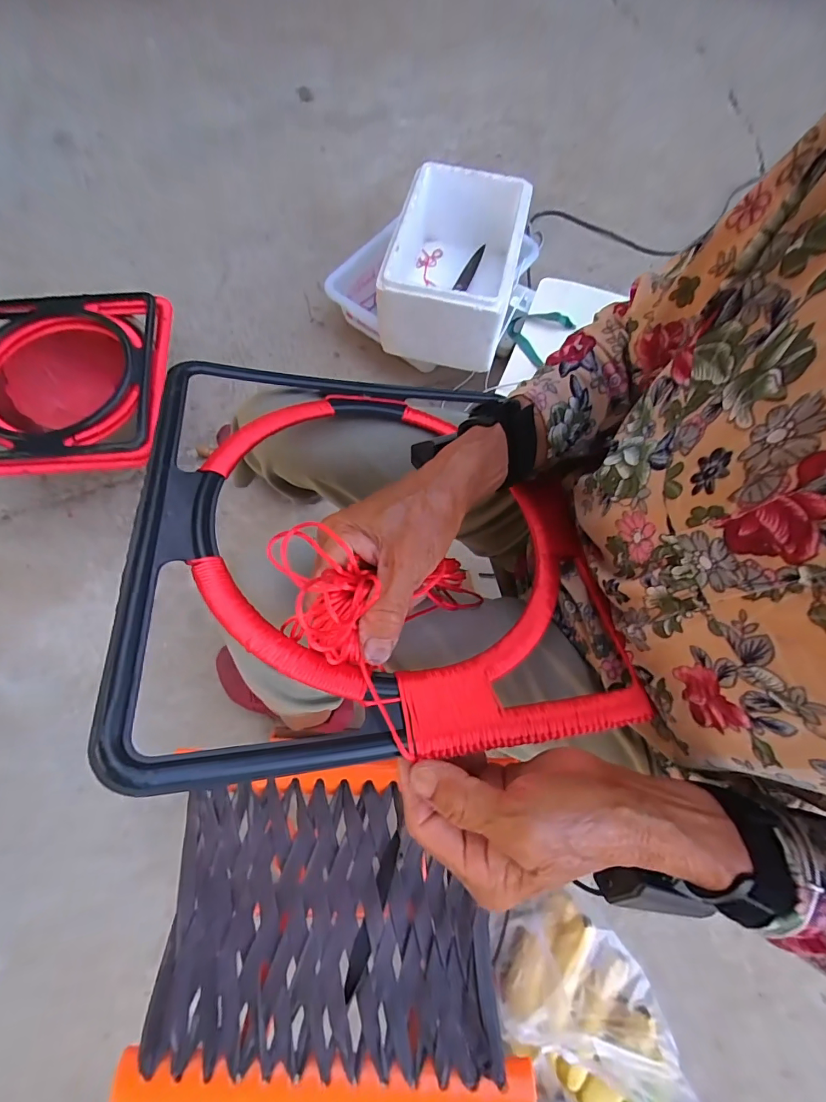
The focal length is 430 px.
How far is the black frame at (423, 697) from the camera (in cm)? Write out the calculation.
Endpoints: (92, 715), (651, 711)
Actual span ≈ 42.0 cm
Span in pixels = sqrt((651 - 92)^2 + (715 - 711)^2) = 559 px
Depth = focal length * actual span / span in pixels = 430 * 42.0 / 559 = 32.3 cm
